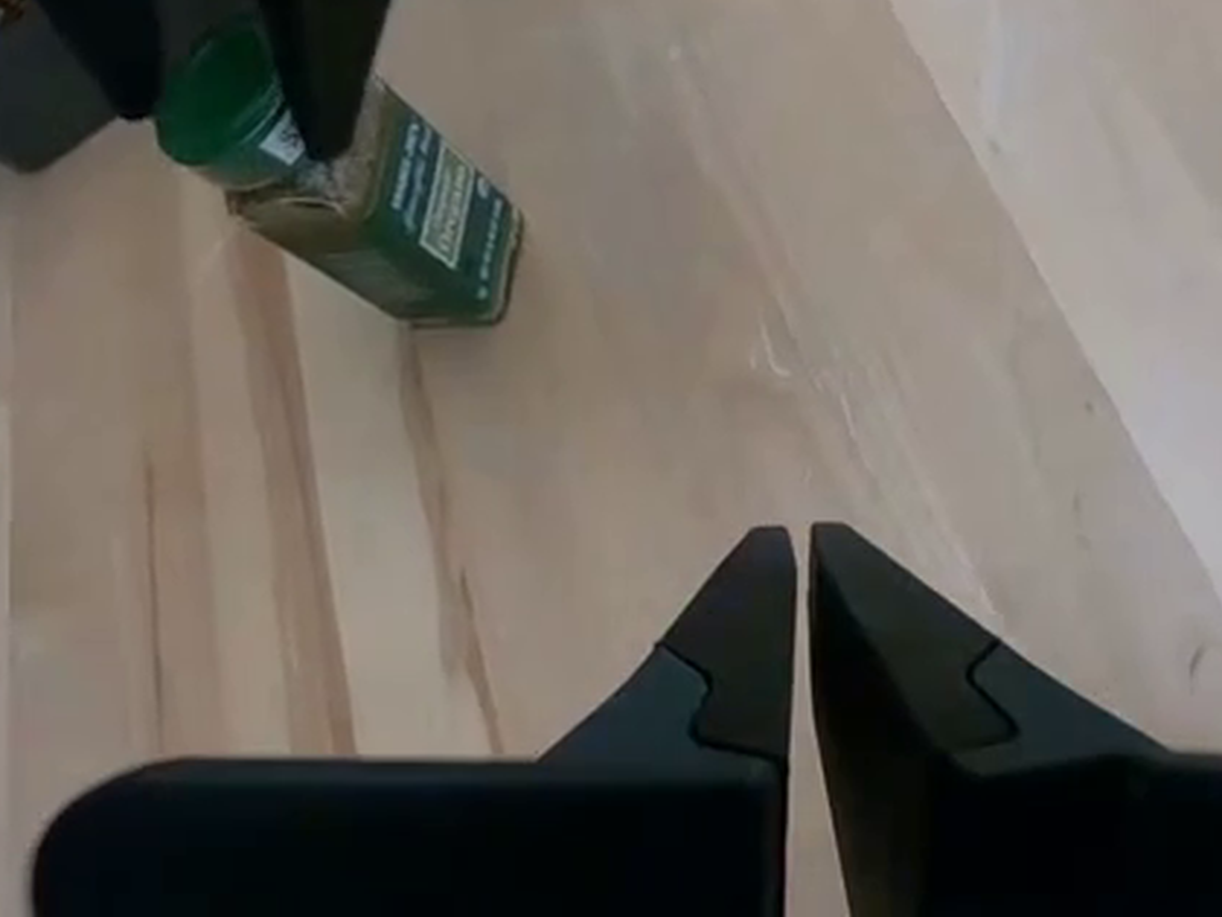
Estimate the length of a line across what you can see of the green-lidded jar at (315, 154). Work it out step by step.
Physical size: about 10.7 cm
Endpoints: (180, 70), (511, 277)
Size in pixels = sqrt((511 - 180)^2 + (277 - 70)^2) = 390 px
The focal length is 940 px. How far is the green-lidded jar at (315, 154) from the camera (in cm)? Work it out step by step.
Depth = focal length * physical size / size in pixels = 940 * 10.7 / 390 = 25.8 cm
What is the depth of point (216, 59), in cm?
23.1
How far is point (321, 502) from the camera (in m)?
0.312
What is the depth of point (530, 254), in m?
0.315
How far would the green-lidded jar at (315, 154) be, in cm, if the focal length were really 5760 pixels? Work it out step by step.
Depth = focal length * physical size / size in pixels = 5760 * 10.7 / 390 = 158.0 cm
